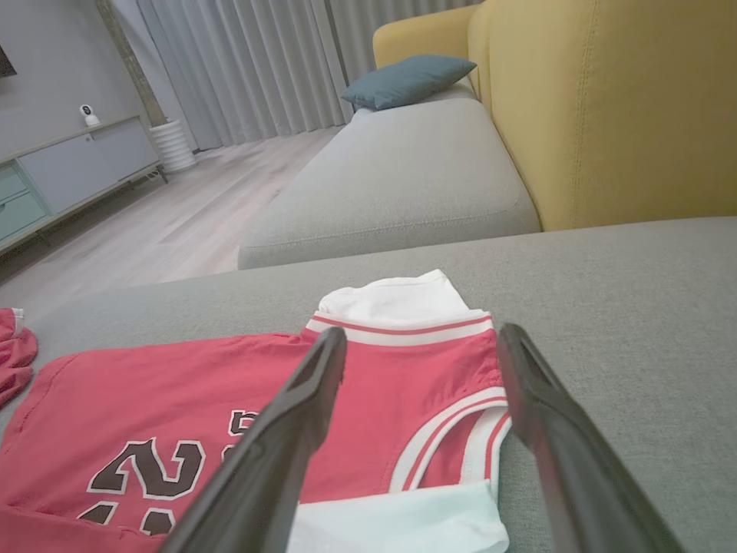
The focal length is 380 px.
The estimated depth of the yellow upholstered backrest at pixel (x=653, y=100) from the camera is 43 centimeters.
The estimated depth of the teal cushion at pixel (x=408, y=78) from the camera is 161 centimeters.
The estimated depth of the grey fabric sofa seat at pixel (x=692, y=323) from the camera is 25 centimeters.
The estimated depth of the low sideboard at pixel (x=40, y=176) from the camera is 224 centimeters.
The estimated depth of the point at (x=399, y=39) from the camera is 259 centimeters.
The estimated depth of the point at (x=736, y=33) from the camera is 37 centimeters.
